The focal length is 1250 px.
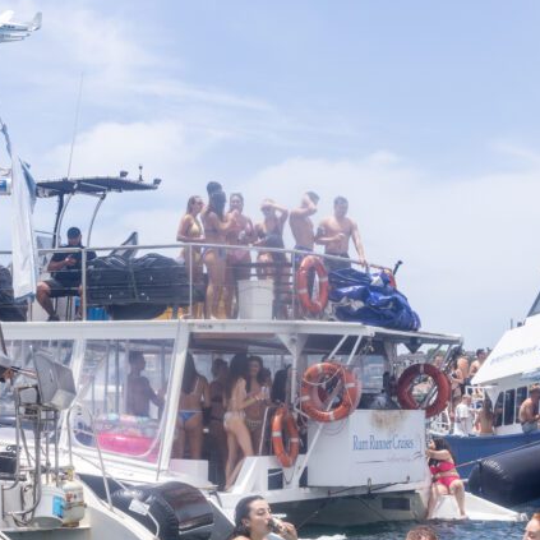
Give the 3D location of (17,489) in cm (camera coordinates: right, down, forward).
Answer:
(-233, 203, 1156)

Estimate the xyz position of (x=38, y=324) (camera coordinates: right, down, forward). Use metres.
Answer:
(-3.02, 0.72, 16.36)

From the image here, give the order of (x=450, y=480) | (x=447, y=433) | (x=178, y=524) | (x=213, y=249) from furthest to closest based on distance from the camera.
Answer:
(x=447, y=433)
(x=450, y=480)
(x=213, y=249)
(x=178, y=524)

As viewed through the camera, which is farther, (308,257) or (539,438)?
(539,438)

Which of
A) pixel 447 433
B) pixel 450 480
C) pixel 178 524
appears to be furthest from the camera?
pixel 447 433

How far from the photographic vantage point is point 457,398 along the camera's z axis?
3040cm

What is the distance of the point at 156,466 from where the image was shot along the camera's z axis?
1549cm

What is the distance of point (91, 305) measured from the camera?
16578mm

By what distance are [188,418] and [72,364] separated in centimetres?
165

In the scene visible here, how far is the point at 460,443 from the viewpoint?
24.4 m

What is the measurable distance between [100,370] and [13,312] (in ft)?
6.75

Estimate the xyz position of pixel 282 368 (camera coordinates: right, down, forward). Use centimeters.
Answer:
(17, 134, 1695)

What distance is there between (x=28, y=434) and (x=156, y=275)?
8.41 feet

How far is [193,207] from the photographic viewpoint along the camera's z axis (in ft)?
54.8

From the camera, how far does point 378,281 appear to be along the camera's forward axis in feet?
57.3

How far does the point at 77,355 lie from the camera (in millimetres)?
16095

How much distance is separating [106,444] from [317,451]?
2793 mm

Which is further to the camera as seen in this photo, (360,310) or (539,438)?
(539,438)

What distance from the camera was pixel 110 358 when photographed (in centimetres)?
1599

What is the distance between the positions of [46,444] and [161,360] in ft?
11.5

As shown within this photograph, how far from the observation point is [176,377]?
1569cm

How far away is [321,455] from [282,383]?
42.6 inches
